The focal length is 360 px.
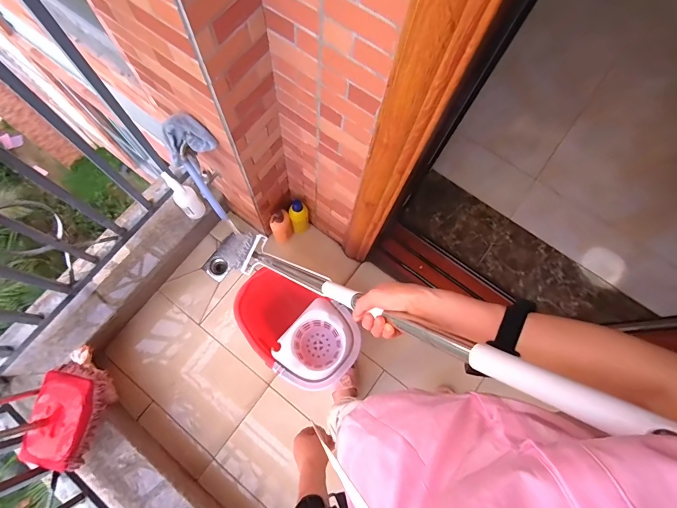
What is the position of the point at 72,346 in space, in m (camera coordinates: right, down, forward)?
(-0.907, 0.317, 1.172)

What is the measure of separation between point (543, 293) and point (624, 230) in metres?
0.448

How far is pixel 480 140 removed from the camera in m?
2.169

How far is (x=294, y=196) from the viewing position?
145.8cm

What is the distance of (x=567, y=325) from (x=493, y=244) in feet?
3.975

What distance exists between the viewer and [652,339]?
1.051 meters

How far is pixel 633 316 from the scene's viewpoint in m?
1.467

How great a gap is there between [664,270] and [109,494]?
211.1 centimetres

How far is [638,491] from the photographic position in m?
0.188

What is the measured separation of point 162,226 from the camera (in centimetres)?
130.2

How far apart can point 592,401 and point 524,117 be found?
2118 mm

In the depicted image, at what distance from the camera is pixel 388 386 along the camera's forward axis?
138.5cm

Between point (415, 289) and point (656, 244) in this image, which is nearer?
point (415, 289)

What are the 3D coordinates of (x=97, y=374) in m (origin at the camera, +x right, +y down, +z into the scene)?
(-0.748, 0.374, 1.073)

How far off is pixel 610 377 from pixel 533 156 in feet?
6.782

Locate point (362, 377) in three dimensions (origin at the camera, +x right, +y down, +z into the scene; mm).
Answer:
(85, 457, 1366)

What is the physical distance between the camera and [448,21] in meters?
0.435

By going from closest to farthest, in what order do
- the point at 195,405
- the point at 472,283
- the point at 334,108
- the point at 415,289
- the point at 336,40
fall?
the point at 415,289 < the point at 336,40 < the point at 334,108 < the point at 472,283 < the point at 195,405

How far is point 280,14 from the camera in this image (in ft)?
2.039

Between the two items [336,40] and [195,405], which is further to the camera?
[195,405]

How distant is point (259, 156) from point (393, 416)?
2.471 ft

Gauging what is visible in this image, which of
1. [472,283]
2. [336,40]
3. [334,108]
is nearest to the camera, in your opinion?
[336,40]
